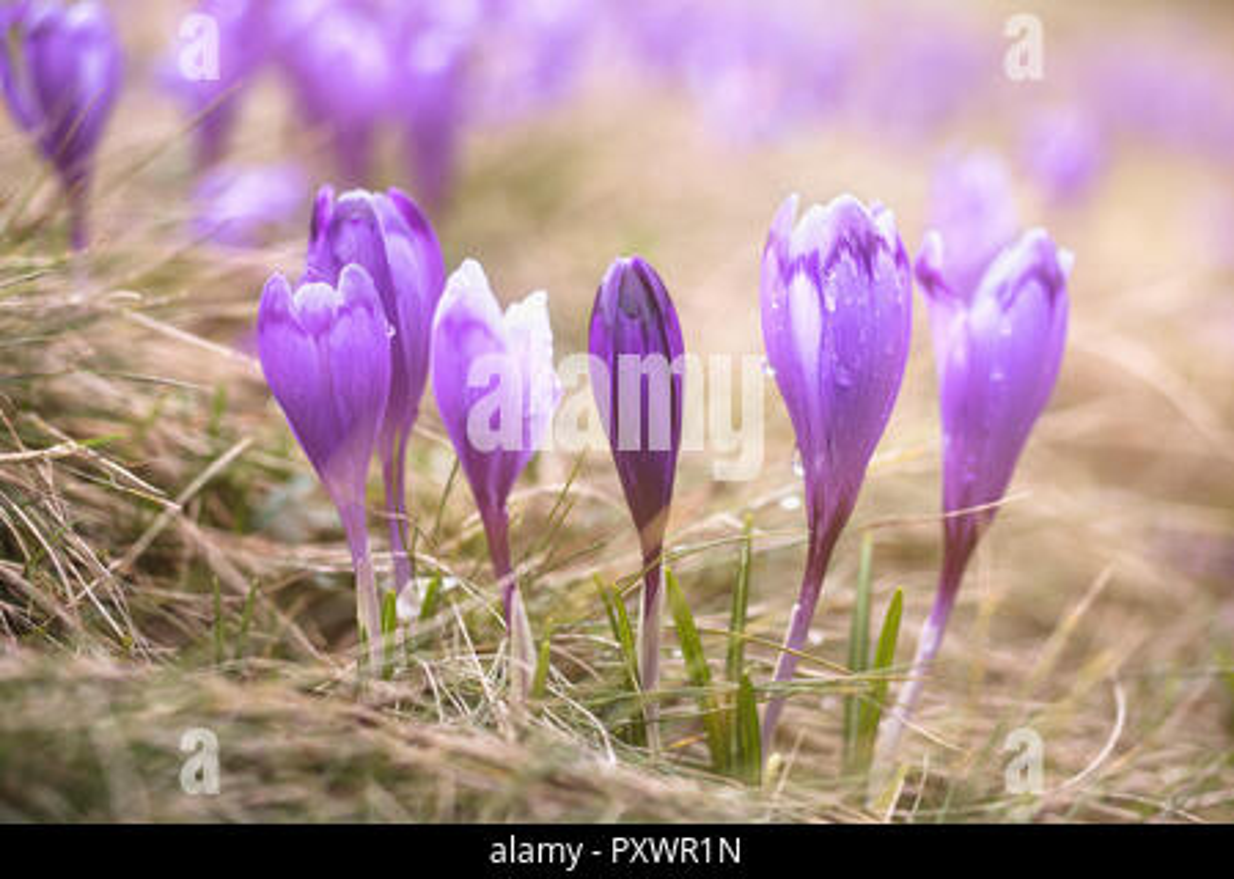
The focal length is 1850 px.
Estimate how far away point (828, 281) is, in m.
0.316
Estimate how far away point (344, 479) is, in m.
0.333
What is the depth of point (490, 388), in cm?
31.6
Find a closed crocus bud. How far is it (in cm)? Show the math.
Pixel: (834, 366)
Edges: (768, 751), (845, 196)
Span in the image = √((845 − 768)² + (751 − 196)²) = 560 px
Actual span ≈ 9.7 cm
Distance from the camera = focal length × actual span ÷ span in the image = 1850 × 9.7 ÷ 560 = 32.0 cm
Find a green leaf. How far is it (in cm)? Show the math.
Pixel: (858, 649)
Edges: (850, 770), (867, 531)
Span in the image = √((867 − 850)² + (770 − 531)²) = 240 px
Actual span ≈ 4.9 cm
Distance from the camera = focal length × actual span ÷ span in the image = 1850 × 4.9 ÷ 240 = 37.8 cm
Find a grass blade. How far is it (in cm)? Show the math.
Pixel: (699, 674)
Edges: (666, 567), (724, 770)
Span in the image = √((724 − 666)² + (770 − 567)²) = 211 px
Actual span ≈ 4.0 cm
Distance from the camera = focal length × actual span ÷ span in the image = 1850 × 4.0 ÷ 211 = 35.1 cm
